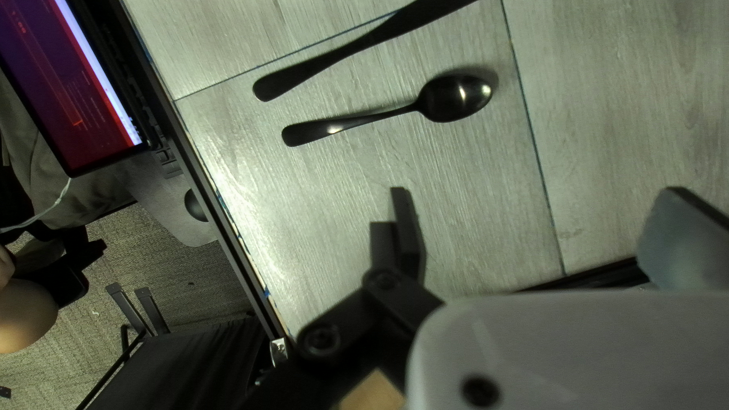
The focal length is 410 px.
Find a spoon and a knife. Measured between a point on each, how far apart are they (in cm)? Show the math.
Spoon: at (454, 96), depth ≈ 36.2 cm
Knife: at (398, 27), depth ≈ 35.8 cm
Difference across the image ≈ 7.7 cm
Depth difference = 36.2 - 35.8 = 0.4 cm
Straight-line distance = √(difference across the image² + depth difference²) = √(7.7² + 0.4²) = 7.7 cm
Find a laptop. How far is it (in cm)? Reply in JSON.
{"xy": [74, 62], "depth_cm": 38.1}
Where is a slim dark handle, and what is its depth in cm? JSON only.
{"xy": [302, 133], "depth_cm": 39.1}
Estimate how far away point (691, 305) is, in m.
0.08
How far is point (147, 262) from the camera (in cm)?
150.3
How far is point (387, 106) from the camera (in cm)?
38.3
